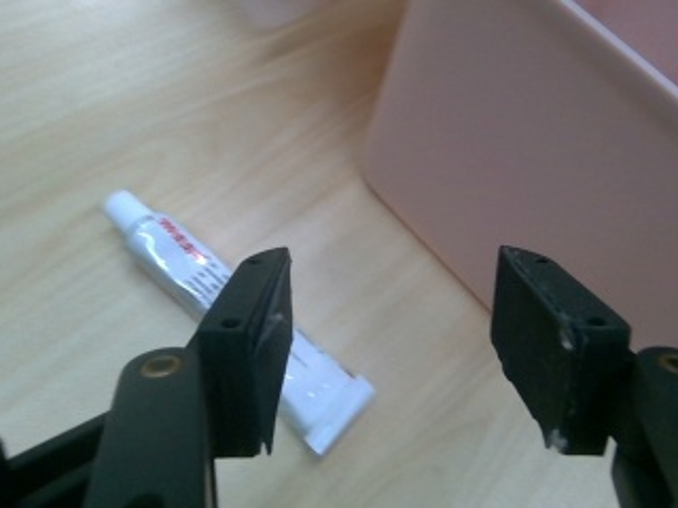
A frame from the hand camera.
[request] How far into the scene is point column 259, row 136, counting from the camera? No need to be exact. Don't use digits.
[reply] Nine inches
[request] What's the depth to point column 549, row 212? No need to be exact. Don't use digits.
[reply] Six inches
[request] What's the range from the camera to point column 418, row 187? No need to be exact. Don't use digits.
[reply] Eight inches
[request] How far is point column 520, row 187 from where the picture was taken? No need to be exact. Don't use digits.
[reply] Six inches
[request] Work out how far point column 13, row 81 is from the camera's viewpoint. No need to be exact. Don't use digits.
[reply] Eight inches
